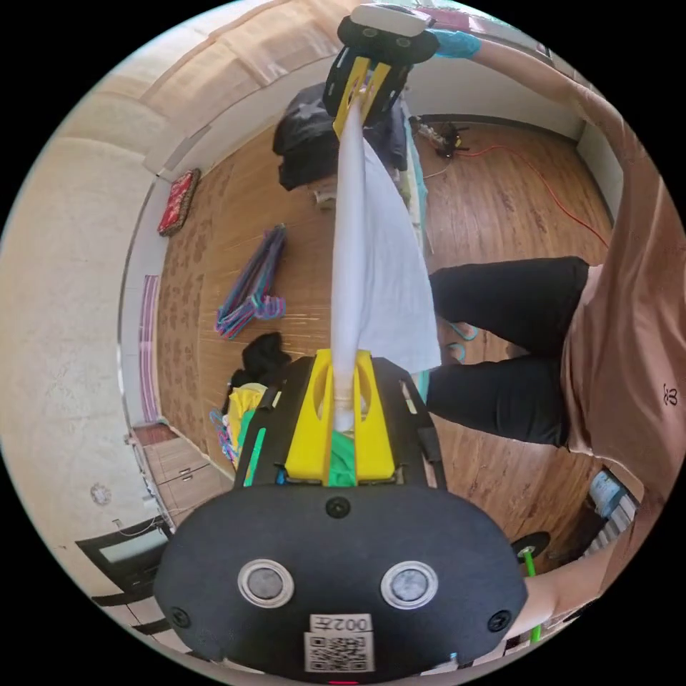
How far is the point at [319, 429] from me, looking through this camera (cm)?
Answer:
7.5 cm
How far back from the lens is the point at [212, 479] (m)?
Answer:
1.495 m
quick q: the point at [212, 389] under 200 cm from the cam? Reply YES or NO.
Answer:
YES
